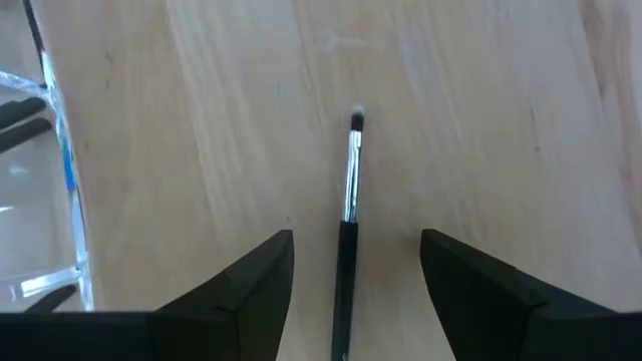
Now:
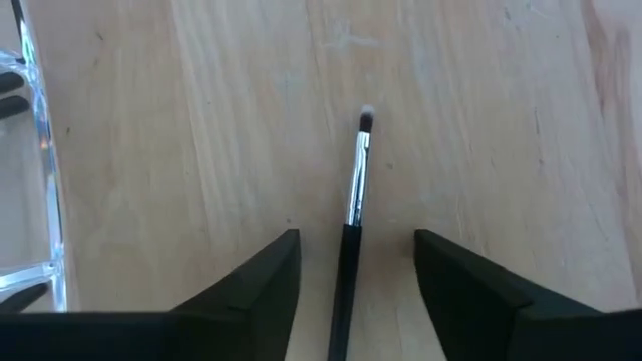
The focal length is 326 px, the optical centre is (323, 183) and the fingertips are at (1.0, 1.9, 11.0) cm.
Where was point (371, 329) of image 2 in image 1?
[374, 326]
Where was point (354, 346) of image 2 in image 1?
[360, 341]
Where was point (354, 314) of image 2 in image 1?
[354, 312]
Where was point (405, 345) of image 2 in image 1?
[405, 340]
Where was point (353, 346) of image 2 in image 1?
[359, 341]
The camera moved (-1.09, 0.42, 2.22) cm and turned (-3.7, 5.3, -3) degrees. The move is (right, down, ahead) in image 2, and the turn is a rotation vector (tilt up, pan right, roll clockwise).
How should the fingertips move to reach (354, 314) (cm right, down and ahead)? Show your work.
Match in image 1: (354, 312)
Lens distortion: small
Without the rotation = (354, 312) rotated by (3.7, -5.3, 3) degrees = (317, 288)
Disparity in x = 317 - 354 = -37 px
Pixels from centre = 317 - 323 = -6 px
Depth = (focal length * move right - pixels from centre * move ahead) / disparity = (326 * (-1.09) - (-6) * 2.22) / (-37) = (-355.34 - (-13.32)) / (-37) = -342.02 / (-37) = 9.2 cm
Right of the camera = (x - centre x) * depth / focal length = (354 - 323) * 9.2 / 326 = 0.9 cm
Down from the camera = (y - centre y) * depth / focal length = (314 - 183) * 9.2 / 326 = 3.7 cm
From the fingertips = (right, down, depth) - fingertips = (0.9, 3.7, 9.2) - (1.0, 1.9, 11.0) = (-0.1, 1.8, -1.8) cm
Would the fingertips close on that exact spot? maybe
